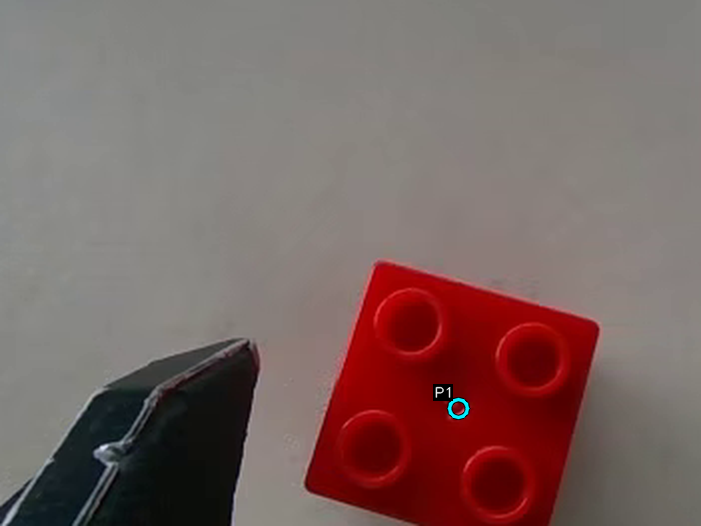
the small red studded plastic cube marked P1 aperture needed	32 millimeters.
